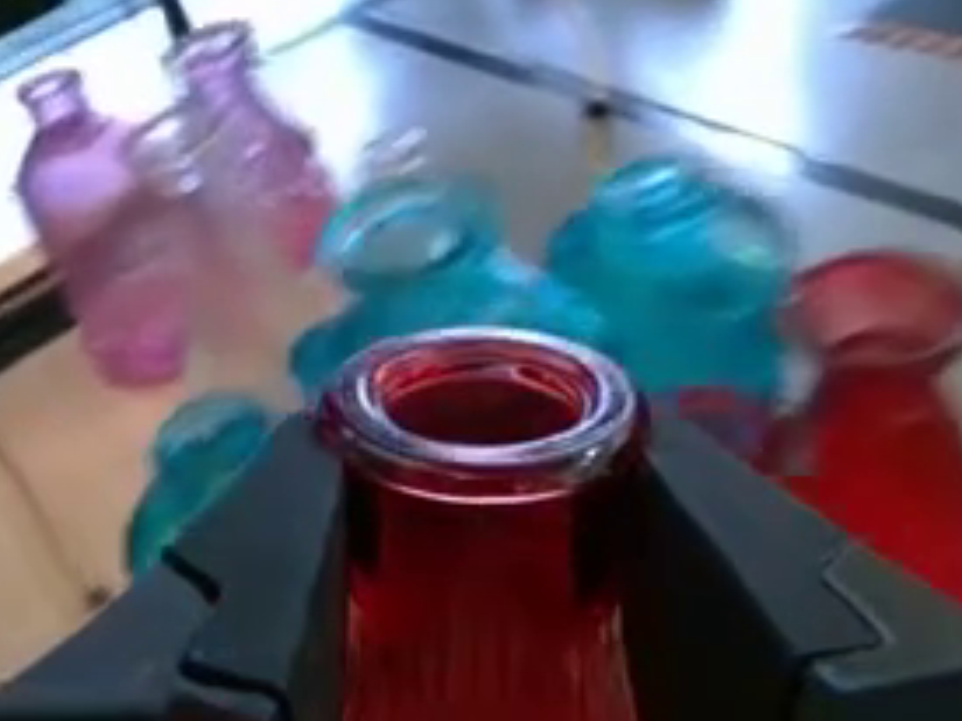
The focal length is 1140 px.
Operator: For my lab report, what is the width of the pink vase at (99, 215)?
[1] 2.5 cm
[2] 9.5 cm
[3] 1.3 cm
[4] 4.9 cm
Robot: 4
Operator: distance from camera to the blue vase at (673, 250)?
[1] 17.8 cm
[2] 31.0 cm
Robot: 2
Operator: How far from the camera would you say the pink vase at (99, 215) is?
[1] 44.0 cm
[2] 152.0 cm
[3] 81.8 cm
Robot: 1
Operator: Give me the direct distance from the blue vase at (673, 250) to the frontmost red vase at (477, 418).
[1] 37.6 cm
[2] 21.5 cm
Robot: 2
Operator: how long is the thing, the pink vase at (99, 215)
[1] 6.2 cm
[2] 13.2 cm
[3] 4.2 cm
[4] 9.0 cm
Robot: 2
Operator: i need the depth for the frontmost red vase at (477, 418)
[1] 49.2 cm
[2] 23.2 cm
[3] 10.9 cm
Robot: 3
